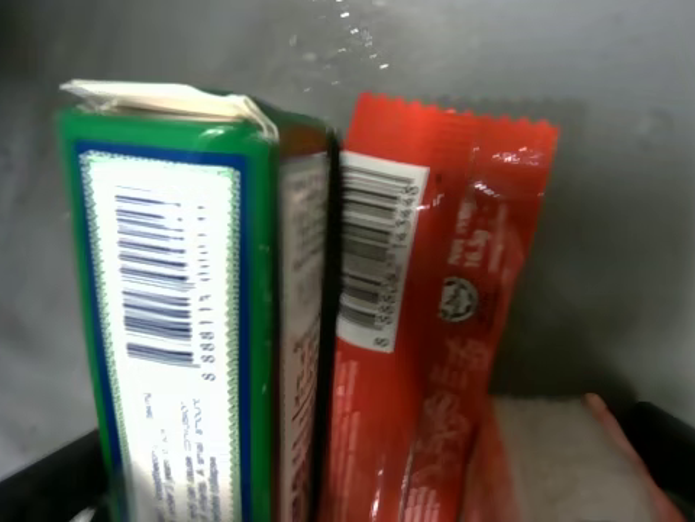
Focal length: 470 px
- In the image, which direction should the red packet @ (445, 167) be nudged to increase its distance from the green packet @ (200, 166), right or left?
= right
- Compared with the spot now at the image centre, does the green packet @ (200, 166) slip out of the picture later or earlier when the camera turns right?
= earlier
